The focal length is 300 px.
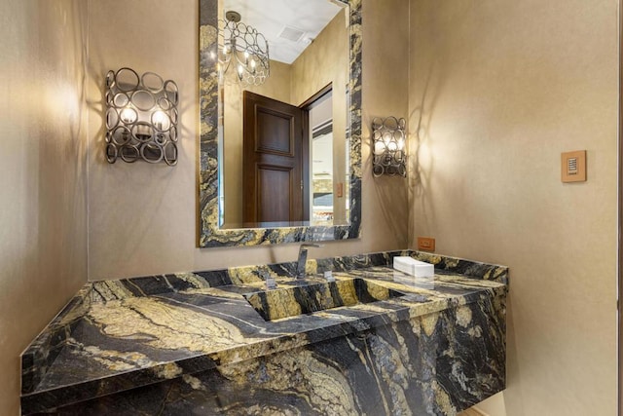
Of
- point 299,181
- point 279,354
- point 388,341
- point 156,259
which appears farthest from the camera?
point 299,181

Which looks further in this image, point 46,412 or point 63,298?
point 63,298

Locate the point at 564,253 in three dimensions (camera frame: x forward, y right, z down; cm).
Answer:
(127, 107, 19)

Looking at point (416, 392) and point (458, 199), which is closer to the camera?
point (416, 392)

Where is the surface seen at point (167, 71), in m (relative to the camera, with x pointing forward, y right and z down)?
(1.32, -0.63, -0.60)

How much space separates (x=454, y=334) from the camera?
127 centimetres

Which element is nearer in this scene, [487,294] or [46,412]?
[46,412]

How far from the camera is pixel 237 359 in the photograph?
815 millimetres

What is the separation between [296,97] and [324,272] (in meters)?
0.97

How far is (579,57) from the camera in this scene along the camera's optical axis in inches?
48.1

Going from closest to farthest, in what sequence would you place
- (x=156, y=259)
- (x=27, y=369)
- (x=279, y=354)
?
1. (x=27, y=369)
2. (x=279, y=354)
3. (x=156, y=259)

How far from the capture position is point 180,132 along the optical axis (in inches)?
52.9

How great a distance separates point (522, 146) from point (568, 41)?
0.45 meters

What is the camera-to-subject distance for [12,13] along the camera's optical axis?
1.92ft

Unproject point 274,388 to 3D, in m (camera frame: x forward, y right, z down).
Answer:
(0.87, -0.11, 0.52)

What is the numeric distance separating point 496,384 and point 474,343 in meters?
0.30

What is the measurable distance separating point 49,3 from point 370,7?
167cm

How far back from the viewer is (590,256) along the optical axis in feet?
3.89

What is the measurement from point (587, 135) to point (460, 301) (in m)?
0.83

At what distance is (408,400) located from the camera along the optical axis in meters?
1.11

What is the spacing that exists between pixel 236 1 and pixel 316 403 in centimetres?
173

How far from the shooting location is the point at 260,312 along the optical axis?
4.37 feet

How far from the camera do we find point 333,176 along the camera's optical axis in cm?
178
